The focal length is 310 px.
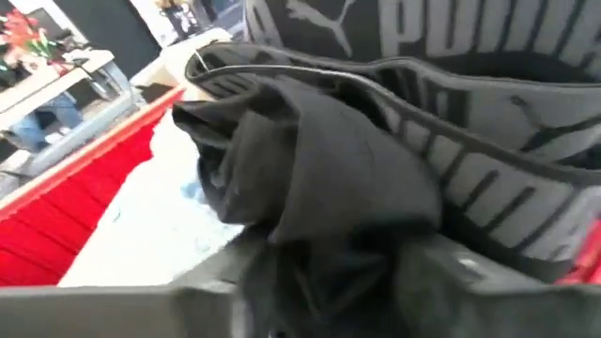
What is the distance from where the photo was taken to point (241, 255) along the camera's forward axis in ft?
0.23

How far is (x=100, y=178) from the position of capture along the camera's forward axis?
34.7cm

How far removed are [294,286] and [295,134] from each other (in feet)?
0.15

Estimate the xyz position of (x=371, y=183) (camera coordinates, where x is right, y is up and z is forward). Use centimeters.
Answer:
(1.8, -0.3, 8.2)

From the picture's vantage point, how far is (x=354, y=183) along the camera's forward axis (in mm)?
81

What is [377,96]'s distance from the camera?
83mm

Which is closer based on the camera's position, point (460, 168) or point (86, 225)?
point (460, 168)

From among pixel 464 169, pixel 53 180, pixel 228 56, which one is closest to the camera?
pixel 464 169

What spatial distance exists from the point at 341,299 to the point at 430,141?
52 mm

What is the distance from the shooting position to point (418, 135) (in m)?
0.08

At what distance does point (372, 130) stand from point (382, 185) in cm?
1.5

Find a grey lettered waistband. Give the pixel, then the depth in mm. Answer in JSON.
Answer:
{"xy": [488, 188], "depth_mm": 79}

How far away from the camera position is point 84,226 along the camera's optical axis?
0.36 m

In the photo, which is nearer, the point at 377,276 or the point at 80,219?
the point at 377,276

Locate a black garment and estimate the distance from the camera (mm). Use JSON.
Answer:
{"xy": [328, 188], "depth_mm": 79}

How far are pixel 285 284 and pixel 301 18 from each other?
0.272ft

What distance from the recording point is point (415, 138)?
0.08 meters

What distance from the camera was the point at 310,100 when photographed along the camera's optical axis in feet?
0.26

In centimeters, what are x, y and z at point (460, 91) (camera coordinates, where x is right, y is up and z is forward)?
(3.9, 2.0, 7.6)
